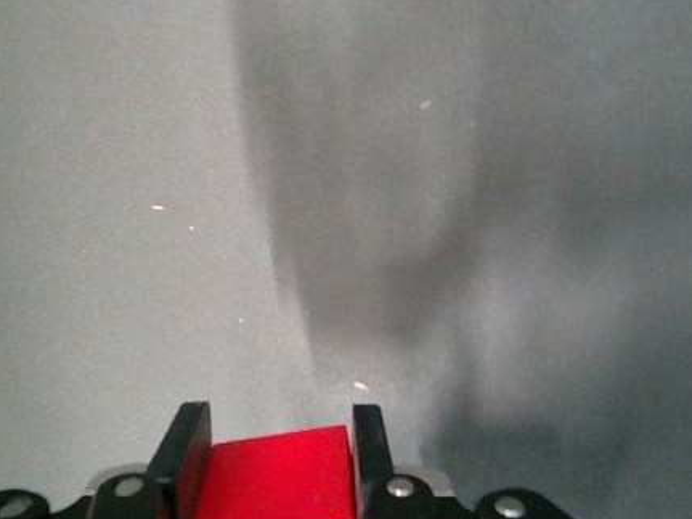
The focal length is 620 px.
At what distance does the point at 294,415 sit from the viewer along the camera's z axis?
0.210 metres

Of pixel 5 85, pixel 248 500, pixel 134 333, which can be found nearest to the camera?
pixel 248 500

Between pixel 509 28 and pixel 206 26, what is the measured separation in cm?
8.0

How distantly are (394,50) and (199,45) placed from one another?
0.054 m

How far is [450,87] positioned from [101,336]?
0.473 feet

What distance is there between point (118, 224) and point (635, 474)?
177 millimetres

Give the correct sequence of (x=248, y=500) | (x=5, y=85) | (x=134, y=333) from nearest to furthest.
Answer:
(x=248, y=500)
(x=5, y=85)
(x=134, y=333)

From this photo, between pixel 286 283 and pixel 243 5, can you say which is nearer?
pixel 243 5

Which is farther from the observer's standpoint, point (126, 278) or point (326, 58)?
point (126, 278)

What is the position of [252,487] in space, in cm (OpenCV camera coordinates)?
(-2.0, 4.9, 13.5)

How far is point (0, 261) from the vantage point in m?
0.211

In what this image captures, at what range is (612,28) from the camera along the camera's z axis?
0.147 metres

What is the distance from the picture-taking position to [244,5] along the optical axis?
6.34 inches

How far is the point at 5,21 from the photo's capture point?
175mm

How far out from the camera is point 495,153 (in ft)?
0.539

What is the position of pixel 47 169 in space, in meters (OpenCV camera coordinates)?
(-0.096, -0.029, 0.193)

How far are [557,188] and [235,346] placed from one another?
111 mm

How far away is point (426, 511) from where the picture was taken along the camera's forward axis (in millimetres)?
112

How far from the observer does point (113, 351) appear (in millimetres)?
216

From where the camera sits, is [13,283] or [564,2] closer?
[564,2]

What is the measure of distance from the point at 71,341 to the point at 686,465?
202mm

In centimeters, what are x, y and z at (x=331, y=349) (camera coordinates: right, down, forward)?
(-0.5, 2.8, 19.8)

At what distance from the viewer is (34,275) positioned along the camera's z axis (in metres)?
0.210
